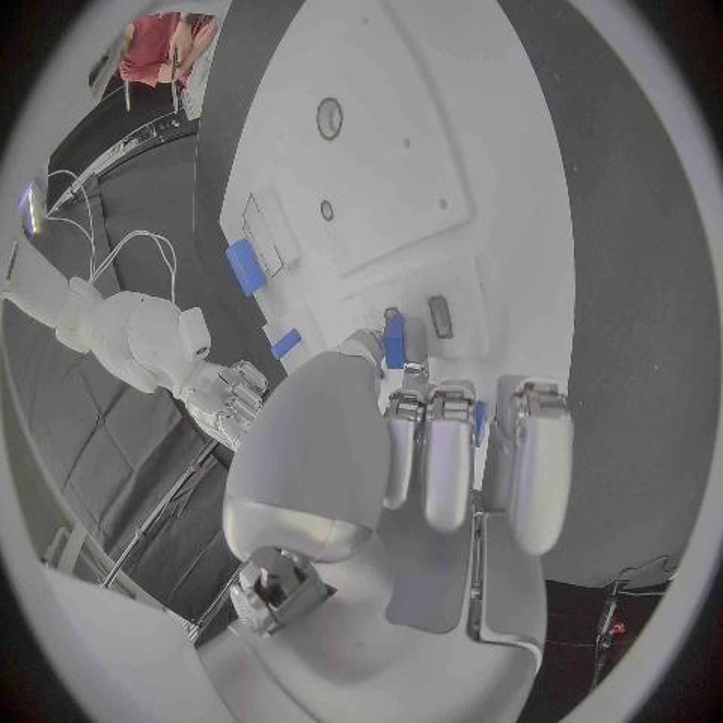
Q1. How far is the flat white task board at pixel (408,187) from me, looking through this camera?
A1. Estimated at 97 mm.

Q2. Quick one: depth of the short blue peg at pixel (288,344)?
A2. Estimated at 247 mm.

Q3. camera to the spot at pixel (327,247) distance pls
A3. I'd estimate 159 mm.

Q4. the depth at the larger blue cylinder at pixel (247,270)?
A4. Maybe 242 mm.

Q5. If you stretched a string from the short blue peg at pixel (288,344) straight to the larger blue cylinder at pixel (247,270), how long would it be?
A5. It's about 102 mm.

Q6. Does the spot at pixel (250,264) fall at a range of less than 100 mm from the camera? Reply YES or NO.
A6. NO

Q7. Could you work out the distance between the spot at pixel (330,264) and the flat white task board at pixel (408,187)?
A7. Close to 91 mm.

